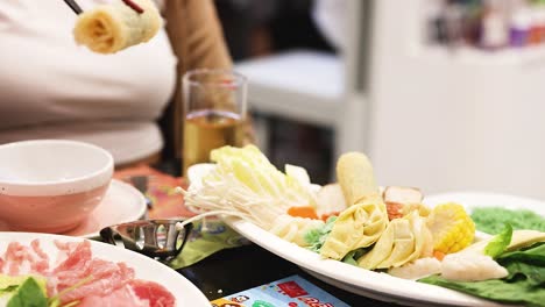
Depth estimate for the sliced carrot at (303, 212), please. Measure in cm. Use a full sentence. The estimated depth of the sliced carrot at (303, 212) from the camera is 113 cm.
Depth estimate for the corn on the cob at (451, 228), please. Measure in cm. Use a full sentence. The estimated depth of the corn on the cob at (451, 228) from the camera is 105 cm.
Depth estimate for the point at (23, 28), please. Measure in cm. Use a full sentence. The estimated depth of the point at (23, 28) from the camera is 138 cm.
